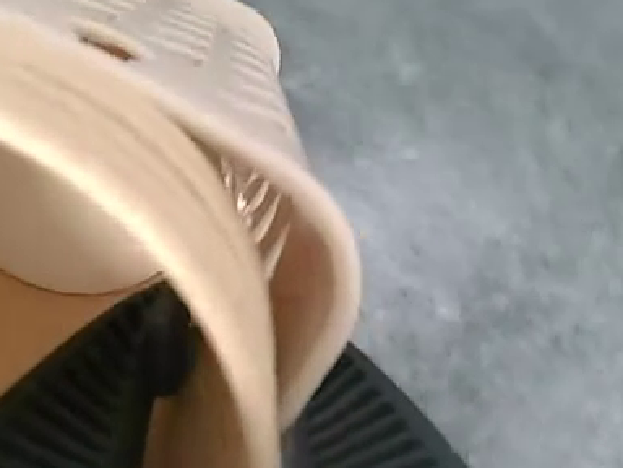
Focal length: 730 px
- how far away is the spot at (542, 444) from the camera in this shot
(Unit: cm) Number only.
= 28.5
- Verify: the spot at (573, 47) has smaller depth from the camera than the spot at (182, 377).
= No.
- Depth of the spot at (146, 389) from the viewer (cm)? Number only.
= 11.1
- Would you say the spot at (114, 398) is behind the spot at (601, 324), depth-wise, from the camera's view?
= No.
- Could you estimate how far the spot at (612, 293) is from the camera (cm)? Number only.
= 26.5
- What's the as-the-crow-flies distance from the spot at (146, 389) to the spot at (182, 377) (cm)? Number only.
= 1.2
